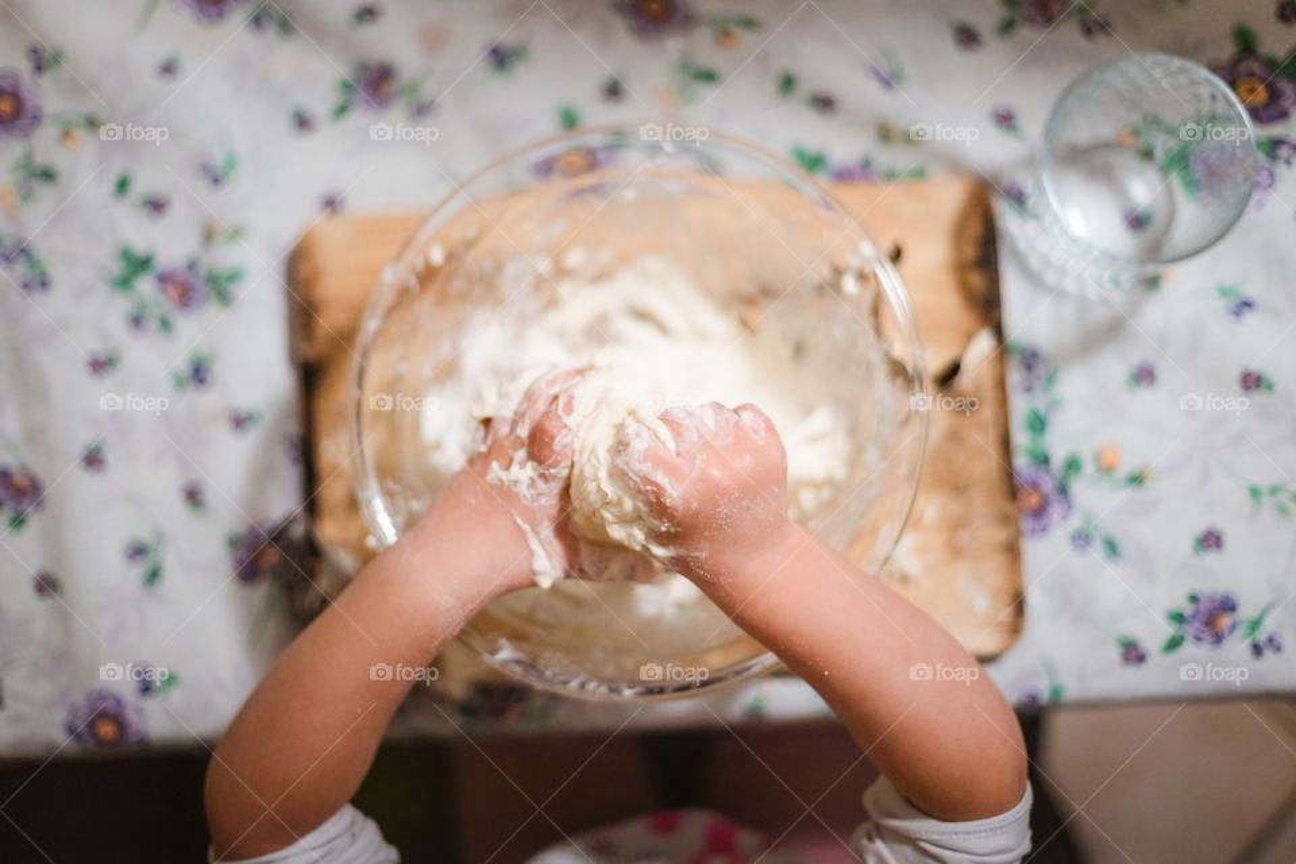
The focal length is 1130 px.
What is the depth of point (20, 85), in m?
0.57
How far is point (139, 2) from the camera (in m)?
0.57
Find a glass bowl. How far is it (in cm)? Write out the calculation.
Pixel: (735, 270)
Opposite edges: (358, 461), (897, 282)
Size in the image = sqrt((897 - 358)^2 + (461 - 282)^2) = 568 px
Real size ≈ 25.1 cm
Depth = focal length * real size / size in the image = 1130 * 25.1 / 568 = 49.9 cm
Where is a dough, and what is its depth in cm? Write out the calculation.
Pixel: (637, 384)
Opposite edges: (435, 392), (836, 400)
Size in the image = sqrt((836 - 435)^2 + (400 - 392)^2) = 401 px
Real size ≈ 17.6 cm
Depth = focal length * real size / size in the image = 1130 * 17.6 / 401 = 49.6 cm
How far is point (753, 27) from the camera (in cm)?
56.4
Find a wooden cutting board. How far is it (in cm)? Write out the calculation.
Pixel: (948, 319)
Opposite edges: (294, 340), (1007, 421)
Size in the image = sqrt((1007 - 294)^2 + (421 - 340)^2) = 718 px
Real size ≈ 33.2 cm
Depth = focal length * real size / size in the image = 1130 * 33.2 / 718 = 52.3 cm
